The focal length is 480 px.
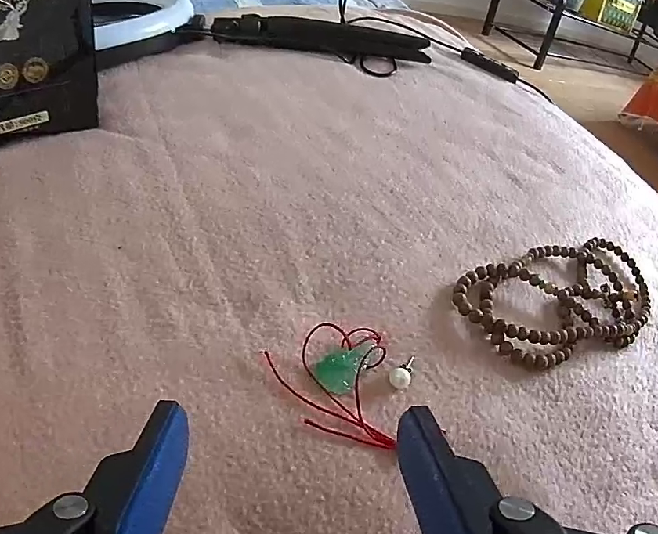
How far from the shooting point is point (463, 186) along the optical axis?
0.304 meters

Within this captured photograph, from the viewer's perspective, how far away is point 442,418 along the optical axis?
0.609ft

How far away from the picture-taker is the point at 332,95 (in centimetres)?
36.5

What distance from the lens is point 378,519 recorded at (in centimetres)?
15.3

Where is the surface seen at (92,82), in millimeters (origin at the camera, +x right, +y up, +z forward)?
(-147, 120, 266)

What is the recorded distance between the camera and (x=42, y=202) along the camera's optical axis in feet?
0.749

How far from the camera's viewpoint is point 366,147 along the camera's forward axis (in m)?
0.318

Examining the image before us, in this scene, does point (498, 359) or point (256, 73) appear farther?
point (256, 73)

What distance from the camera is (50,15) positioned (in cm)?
23.0

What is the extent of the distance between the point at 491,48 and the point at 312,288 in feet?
5.934

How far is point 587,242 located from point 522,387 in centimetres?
13.7

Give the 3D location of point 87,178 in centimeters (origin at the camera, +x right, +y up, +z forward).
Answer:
(-13.6, 5.2, 24.8)

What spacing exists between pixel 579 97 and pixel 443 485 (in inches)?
72.32

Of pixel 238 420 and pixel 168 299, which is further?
pixel 168 299

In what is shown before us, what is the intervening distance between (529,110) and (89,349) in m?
0.435

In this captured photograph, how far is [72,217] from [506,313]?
0.227 metres

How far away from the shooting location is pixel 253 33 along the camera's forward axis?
0.407 meters

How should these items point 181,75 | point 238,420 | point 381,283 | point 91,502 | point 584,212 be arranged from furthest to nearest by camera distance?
1. point 181,75
2. point 584,212
3. point 381,283
4. point 238,420
5. point 91,502

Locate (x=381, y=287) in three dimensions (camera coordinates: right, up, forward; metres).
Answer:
(0.025, -0.010, 0.229)

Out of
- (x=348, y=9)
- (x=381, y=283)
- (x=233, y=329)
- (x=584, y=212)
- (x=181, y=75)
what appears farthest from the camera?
(x=348, y=9)

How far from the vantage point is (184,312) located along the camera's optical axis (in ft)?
0.652

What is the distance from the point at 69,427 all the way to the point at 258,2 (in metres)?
0.581
